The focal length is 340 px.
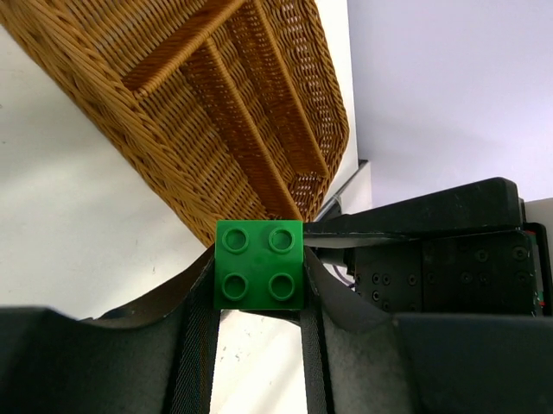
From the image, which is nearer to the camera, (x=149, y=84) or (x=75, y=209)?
(x=149, y=84)

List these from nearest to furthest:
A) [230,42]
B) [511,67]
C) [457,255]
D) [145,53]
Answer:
[457,255]
[145,53]
[230,42]
[511,67]

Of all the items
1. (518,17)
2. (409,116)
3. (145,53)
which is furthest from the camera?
(409,116)

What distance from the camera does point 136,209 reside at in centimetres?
30.4

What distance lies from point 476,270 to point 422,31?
0.608m

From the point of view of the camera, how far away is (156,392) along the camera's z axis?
65mm

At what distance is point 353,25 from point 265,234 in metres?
0.674

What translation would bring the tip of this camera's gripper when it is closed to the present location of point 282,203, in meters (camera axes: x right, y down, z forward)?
(0.015, -0.025, 0.269)

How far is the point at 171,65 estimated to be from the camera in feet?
0.797

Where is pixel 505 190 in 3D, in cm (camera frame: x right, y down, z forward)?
(9.2, -0.8, 13.4)

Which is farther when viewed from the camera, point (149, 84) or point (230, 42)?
point (230, 42)

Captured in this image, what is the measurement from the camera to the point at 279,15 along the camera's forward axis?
1.366 ft

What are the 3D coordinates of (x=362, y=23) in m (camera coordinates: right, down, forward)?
(0.170, -0.363, 0.655)

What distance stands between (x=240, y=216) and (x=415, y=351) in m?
0.387

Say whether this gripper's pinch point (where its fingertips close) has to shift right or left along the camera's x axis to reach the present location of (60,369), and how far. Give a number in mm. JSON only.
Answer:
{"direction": "left", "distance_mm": 19}

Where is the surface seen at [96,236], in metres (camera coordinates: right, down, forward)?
(-0.147, 0.023, 0.275)

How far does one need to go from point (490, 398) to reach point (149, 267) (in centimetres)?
32.6

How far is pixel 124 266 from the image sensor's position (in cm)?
30.1

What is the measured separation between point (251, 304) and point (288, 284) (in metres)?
0.015

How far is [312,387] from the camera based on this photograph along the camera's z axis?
0.092 metres

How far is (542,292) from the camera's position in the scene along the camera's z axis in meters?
0.136

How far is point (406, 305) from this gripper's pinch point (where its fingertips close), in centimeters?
8.3

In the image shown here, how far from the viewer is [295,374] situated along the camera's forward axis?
0.624m

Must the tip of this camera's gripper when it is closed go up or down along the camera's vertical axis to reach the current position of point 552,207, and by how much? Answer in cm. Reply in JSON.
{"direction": "up", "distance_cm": 1.8}

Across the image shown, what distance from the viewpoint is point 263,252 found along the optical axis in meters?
0.124

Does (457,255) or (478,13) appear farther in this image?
(478,13)

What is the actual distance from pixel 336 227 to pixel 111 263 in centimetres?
21.5
